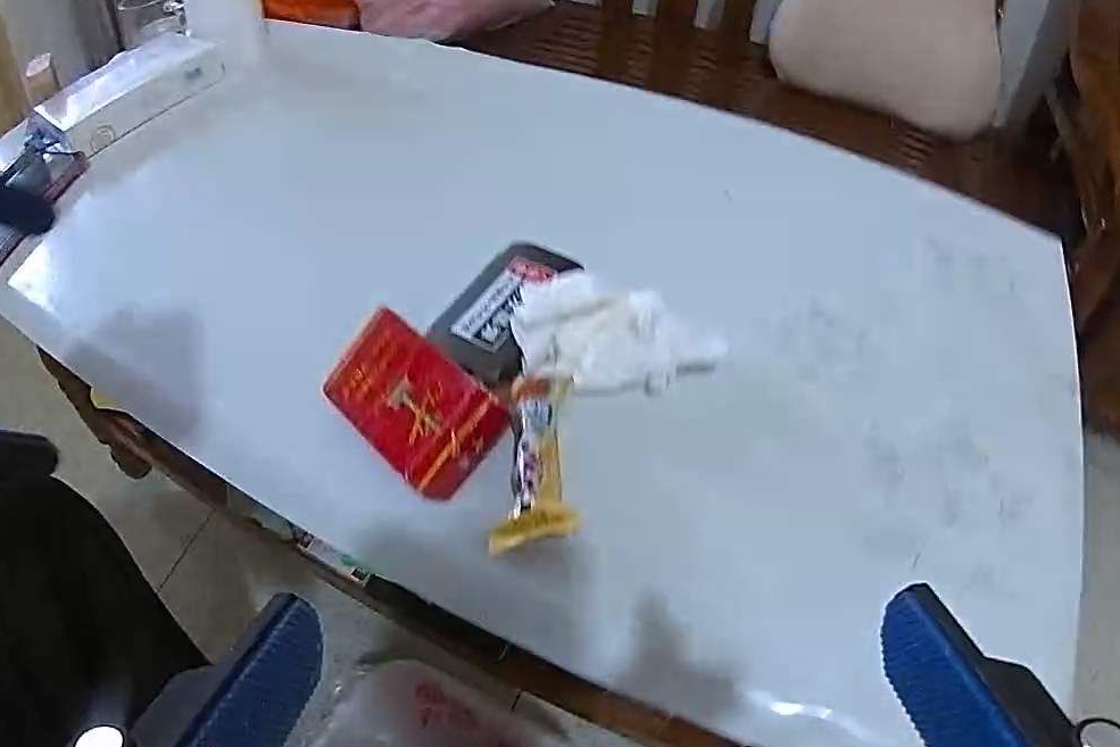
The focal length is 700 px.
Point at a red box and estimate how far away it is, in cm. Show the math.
Pixel: (417, 401)
Endpoints: (376, 452), (449, 360)
Apparent size = √((449 − 376)² + (452 − 360)²) = 117 px
True size ≈ 5.6 cm
Depth = focal length × true size / apparent size = 700 × 5.6 / 117 = 33.5 cm
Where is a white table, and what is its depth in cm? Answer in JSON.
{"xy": [836, 401], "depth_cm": 38.4}
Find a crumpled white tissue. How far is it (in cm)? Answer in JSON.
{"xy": [620, 333], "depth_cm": 36.4}
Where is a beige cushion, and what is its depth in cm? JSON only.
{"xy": [893, 15], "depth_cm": 98.7}
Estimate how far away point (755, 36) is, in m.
1.244
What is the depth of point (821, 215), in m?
0.497
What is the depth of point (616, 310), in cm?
36.0
